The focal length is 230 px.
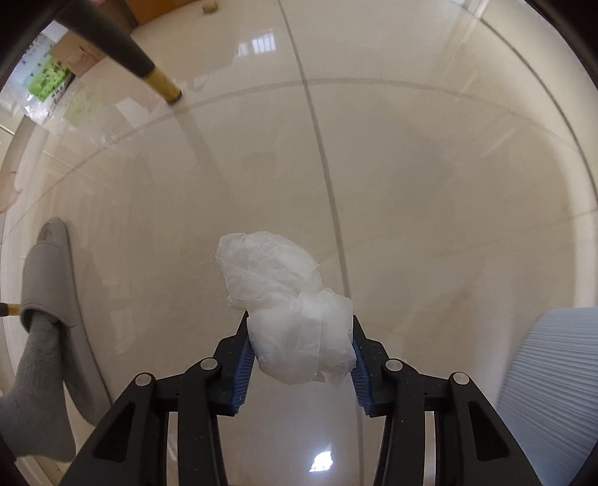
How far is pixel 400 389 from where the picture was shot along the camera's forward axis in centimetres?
6.0

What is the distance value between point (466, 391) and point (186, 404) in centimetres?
9.0

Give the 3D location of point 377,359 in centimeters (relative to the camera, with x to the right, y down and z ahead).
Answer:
(3.1, 4.1, 8.2)

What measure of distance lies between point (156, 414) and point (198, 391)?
1.9 cm

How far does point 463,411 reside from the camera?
45 mm

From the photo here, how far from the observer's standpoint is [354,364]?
0.292 ft

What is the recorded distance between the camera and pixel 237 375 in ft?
0.242

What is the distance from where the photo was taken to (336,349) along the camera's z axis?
3.47 inches

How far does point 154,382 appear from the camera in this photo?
6.2cm

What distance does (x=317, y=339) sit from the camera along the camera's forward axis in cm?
8.8

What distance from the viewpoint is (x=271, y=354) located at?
90 millimetres

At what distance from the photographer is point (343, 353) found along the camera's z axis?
0.290ft

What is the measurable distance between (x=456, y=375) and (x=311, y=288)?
7.0cm

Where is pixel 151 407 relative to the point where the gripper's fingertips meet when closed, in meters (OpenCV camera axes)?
(-0.047, 0.014, -0.080)

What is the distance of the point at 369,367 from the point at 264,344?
43 mm

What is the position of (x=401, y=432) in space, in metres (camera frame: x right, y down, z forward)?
(0.027, 0.046, 0.043)

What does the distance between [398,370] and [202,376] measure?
69 millimetres

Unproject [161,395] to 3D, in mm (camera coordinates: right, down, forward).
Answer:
(-48, 48, 59)
